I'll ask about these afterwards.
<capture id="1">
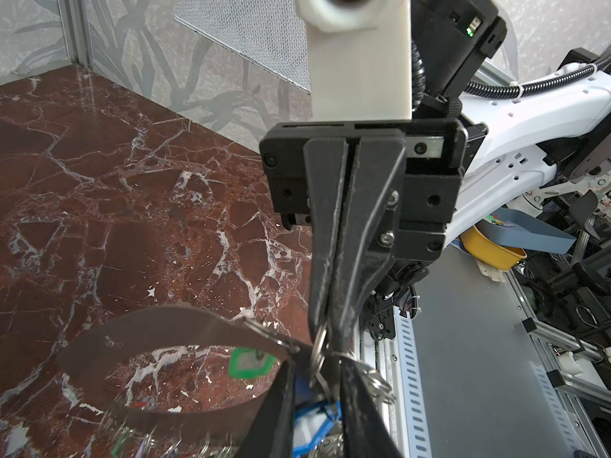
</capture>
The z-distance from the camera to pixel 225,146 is 62 cm.
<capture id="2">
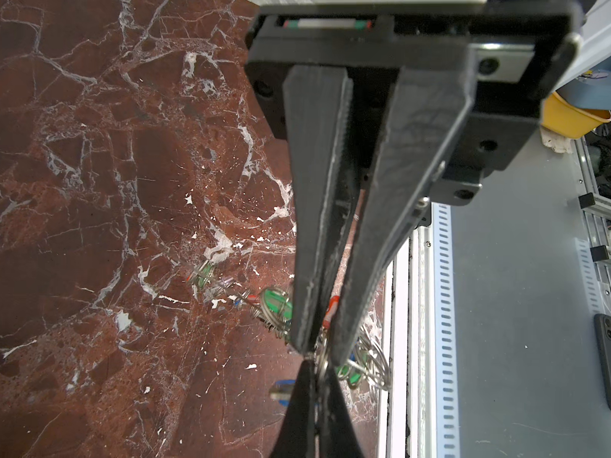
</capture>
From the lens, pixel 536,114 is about 8 cm away.
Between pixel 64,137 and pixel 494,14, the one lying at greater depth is pixel 64,137.
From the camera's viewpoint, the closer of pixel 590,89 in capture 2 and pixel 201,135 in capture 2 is pixel 201,135 in capture 2.
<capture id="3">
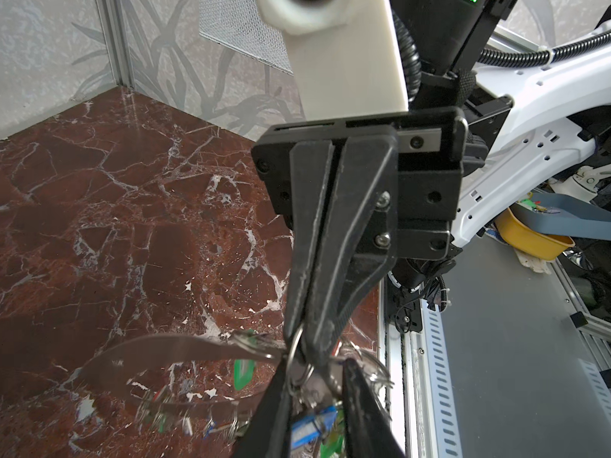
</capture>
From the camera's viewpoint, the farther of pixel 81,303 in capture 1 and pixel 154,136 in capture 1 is pixel 154,136 in capture 1.
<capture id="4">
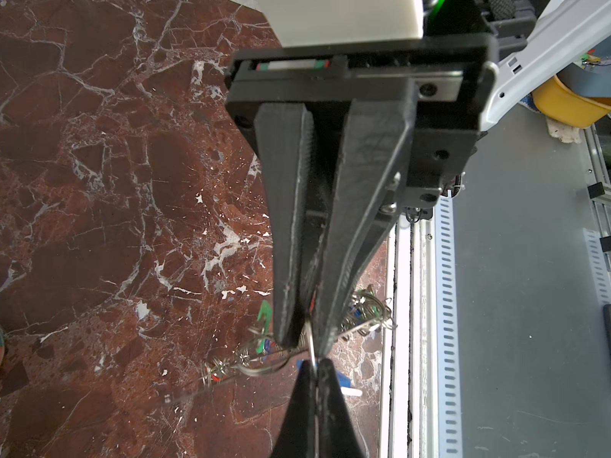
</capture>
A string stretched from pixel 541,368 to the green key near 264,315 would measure 48 cm.
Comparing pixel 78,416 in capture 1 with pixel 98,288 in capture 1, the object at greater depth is pixel 98,288 in capture 1.
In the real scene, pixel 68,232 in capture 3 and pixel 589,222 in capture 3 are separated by 100 cm, point to point.
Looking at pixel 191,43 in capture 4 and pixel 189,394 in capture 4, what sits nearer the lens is pixel 189,394 in capture 4.
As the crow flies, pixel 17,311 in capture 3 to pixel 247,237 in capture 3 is 29 cm.
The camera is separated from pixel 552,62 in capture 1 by 50 cm.
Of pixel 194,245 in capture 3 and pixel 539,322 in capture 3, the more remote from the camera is pixel 539,322 in capture 3.
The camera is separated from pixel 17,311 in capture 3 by 32 cm.
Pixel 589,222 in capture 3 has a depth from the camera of 54 cm.
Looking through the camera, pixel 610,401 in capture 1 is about 57 cm away.
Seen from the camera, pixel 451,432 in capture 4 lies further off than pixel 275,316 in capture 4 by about 27 cm.
